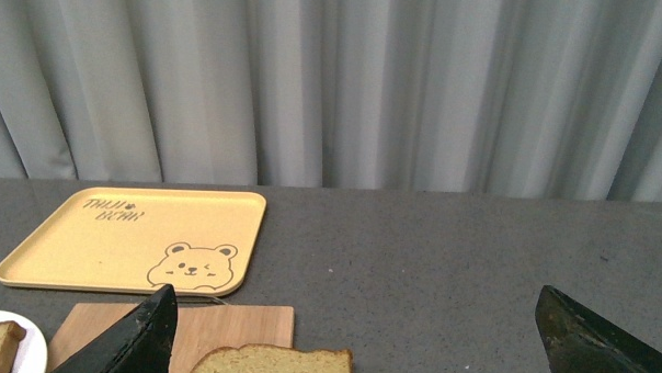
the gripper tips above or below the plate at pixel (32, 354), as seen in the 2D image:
above
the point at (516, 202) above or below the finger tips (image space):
above
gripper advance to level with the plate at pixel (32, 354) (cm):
20
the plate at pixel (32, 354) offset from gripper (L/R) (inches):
11 left
